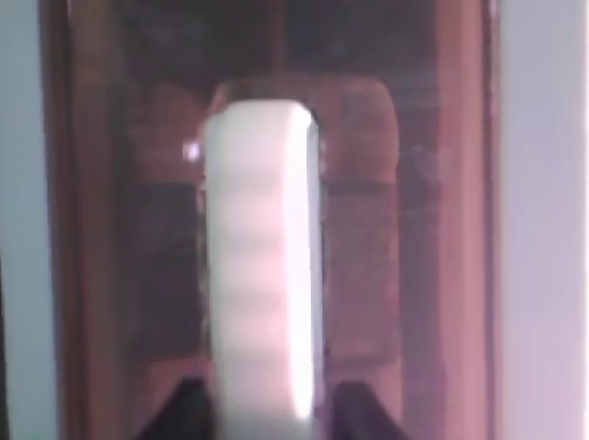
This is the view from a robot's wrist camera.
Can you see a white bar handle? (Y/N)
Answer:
Y
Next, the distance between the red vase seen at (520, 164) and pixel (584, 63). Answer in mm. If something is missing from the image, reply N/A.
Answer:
N/A
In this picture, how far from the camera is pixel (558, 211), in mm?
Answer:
114
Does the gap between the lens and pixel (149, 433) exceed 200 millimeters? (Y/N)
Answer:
N
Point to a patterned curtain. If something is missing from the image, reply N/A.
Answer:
N/A
